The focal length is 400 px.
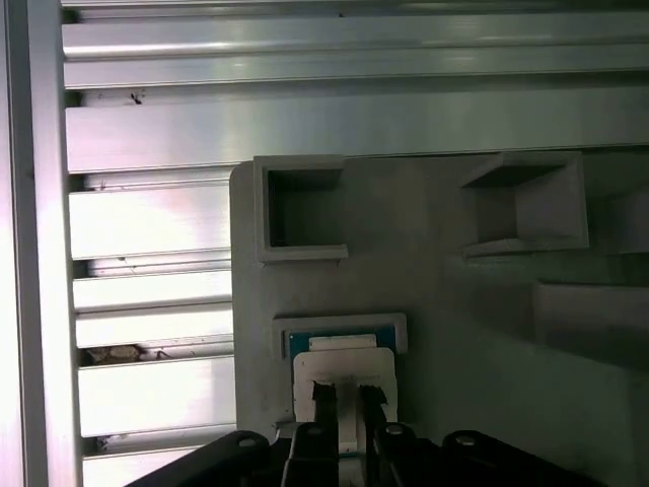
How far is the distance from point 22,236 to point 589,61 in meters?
0.291

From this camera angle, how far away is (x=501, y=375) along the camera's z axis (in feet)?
0.616

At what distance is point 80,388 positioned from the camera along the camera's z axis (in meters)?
0.179

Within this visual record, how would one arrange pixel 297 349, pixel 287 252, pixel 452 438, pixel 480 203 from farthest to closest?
pixel 480 203, pixel 297 349, pixel 287 252, pixel 452 438

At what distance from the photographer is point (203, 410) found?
18.3 centimetres

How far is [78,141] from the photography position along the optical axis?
0.184m

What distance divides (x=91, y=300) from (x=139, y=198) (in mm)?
52

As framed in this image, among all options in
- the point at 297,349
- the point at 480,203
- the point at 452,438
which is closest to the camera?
the point at 452,438

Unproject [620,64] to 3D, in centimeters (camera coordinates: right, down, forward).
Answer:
(15.5, -9.6, 20.7)

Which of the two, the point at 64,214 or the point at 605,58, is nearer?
the point at 64,214

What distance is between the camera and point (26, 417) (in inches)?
6.95

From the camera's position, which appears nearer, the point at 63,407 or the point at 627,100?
the point at 63,407

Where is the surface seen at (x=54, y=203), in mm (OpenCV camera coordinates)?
(-123, -21, 182)

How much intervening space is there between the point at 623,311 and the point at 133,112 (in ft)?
0.716

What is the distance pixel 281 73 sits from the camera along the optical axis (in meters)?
0.194

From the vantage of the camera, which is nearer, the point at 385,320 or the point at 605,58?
the point at 385,320

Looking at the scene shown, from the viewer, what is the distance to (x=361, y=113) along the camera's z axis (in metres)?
0.194

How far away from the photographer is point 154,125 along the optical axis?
187 millimetres

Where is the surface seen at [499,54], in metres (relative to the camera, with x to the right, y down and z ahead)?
(0.090, -0.099, 0.202)

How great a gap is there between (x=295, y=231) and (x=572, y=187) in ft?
0.374

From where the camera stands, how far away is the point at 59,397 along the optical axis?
17.8 centimetres

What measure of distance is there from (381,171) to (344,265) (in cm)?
4.7

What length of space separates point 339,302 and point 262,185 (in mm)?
68
